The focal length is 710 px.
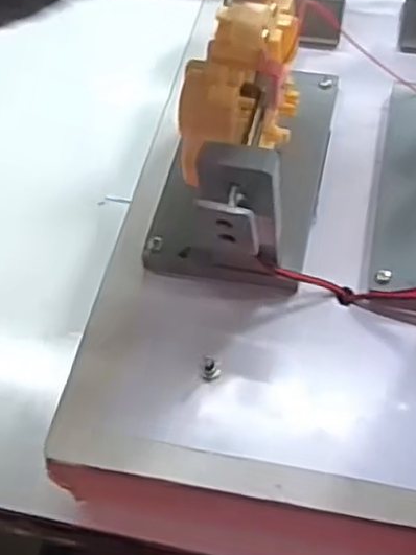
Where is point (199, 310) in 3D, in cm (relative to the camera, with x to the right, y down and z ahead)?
(-0.3, 1.4, 30.6)

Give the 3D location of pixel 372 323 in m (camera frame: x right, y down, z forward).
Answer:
(0.069, 0.019, 0.294)

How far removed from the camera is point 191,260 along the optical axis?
0.309 m

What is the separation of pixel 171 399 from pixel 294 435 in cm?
5.0

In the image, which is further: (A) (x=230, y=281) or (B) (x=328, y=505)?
(A) (x=230, y=281)

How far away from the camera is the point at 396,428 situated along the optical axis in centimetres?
27.3

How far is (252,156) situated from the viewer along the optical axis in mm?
239

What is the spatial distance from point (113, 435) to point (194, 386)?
1.40 inches

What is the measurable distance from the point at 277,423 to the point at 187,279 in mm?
72

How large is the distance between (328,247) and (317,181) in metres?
0.035

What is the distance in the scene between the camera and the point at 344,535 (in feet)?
1.066

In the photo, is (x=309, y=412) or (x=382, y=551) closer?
(x=309, y=412)

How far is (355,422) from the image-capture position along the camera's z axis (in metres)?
0.278

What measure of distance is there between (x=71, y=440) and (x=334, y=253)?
13.2 cm

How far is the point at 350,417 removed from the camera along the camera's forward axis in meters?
0.279

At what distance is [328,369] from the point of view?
0.948 ft

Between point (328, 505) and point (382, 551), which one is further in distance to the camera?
point (382, 551)

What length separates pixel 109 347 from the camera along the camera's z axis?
303 mm

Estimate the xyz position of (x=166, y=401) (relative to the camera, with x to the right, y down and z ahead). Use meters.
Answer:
(-0.015, 0.048, 0.291)

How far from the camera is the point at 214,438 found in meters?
0.283
